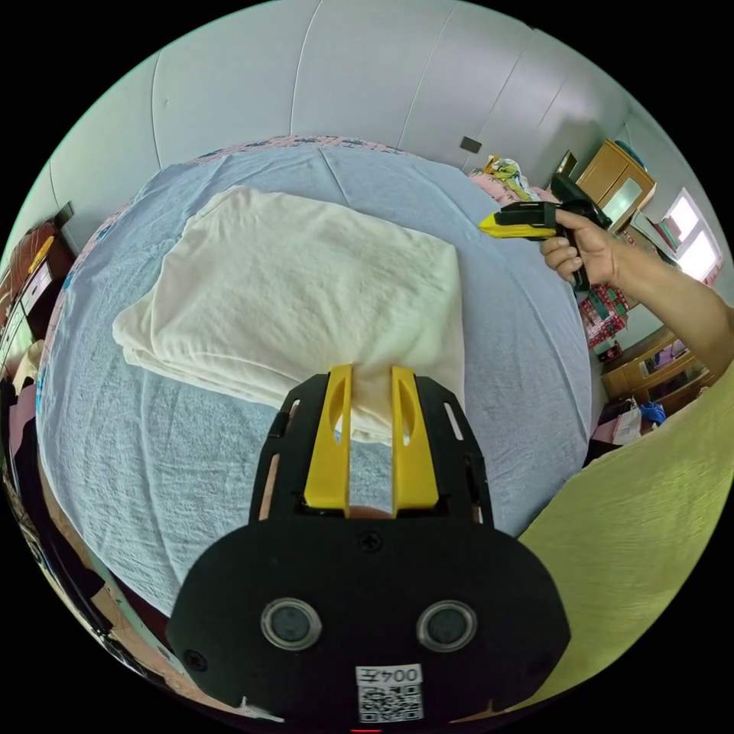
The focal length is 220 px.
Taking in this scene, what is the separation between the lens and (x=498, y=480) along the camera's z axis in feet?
0.741

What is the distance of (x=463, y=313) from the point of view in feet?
1.019

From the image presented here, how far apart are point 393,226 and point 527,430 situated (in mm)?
397

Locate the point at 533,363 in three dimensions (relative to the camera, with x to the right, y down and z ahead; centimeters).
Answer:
(28.7, -2.0, 31.4)

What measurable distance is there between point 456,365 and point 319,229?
27.8 centimetres

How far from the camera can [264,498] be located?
6.0cm

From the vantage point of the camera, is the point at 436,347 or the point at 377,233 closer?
the point at 436,347

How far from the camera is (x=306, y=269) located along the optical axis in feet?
0.791

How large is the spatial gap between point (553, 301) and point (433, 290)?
1.399 ft

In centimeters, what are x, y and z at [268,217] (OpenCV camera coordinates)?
(-16.1, -25.1, 26.9)

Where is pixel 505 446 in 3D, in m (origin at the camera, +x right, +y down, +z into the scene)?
(0.182, 0.095, 0.246)

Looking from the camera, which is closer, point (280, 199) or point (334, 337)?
point (334, 337)

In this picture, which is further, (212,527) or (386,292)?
(386,292)

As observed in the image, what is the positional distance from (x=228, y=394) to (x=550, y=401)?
0.471m

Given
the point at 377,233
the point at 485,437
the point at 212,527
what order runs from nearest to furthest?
the point at 212,527
the point at 485,437
the point at 377,233

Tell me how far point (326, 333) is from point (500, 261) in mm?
458

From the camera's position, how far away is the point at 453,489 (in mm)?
64

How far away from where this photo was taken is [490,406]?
0.261 metres

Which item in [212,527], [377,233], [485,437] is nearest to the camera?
[212,527]

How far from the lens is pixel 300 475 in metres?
0.067

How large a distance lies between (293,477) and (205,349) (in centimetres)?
17.4

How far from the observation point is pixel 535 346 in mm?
332

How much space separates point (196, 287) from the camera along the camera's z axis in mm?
203
